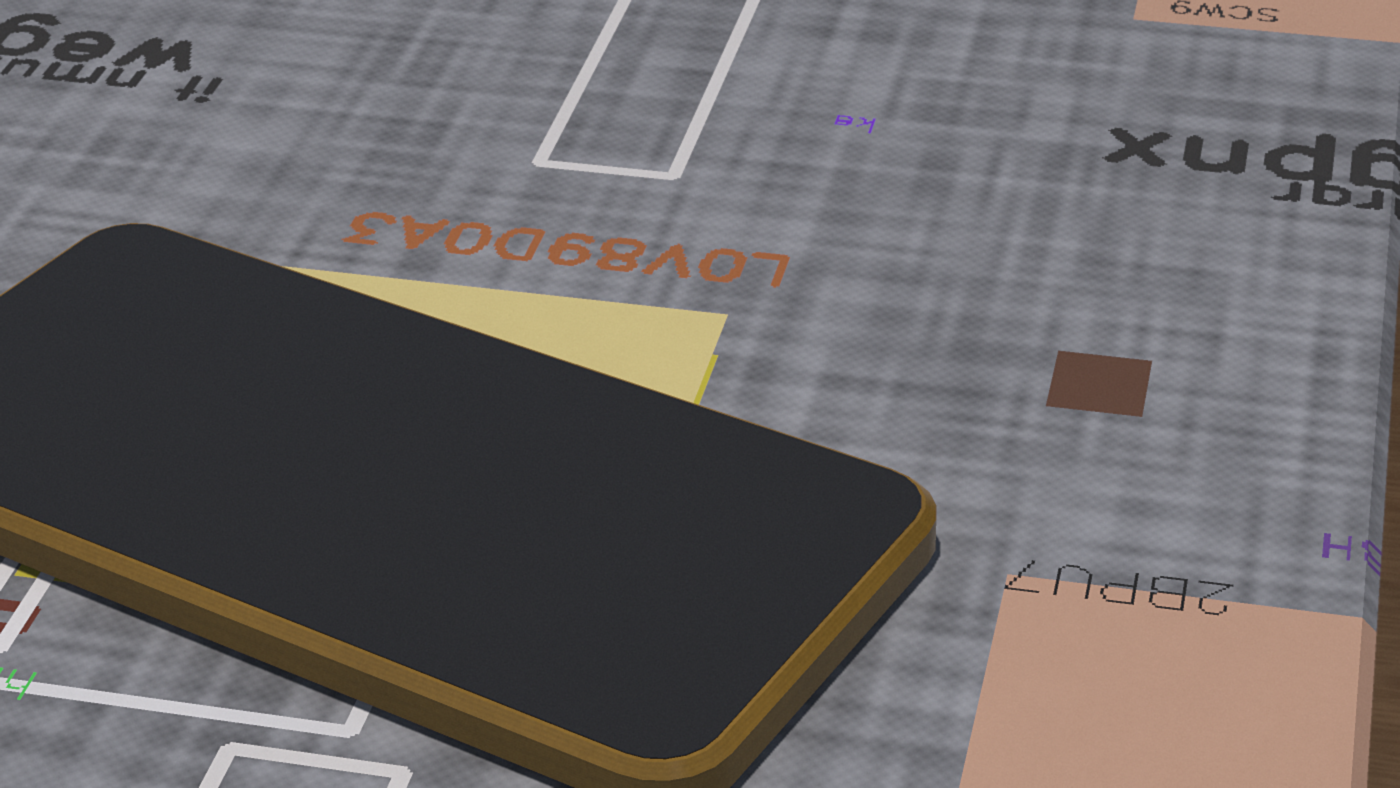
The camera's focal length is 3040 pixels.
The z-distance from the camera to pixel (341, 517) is 394 millimeters.
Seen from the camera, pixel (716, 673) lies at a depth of 367 millimeters.
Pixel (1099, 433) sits 422 millimeters from the camera.
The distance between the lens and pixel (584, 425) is 411 millimeters.
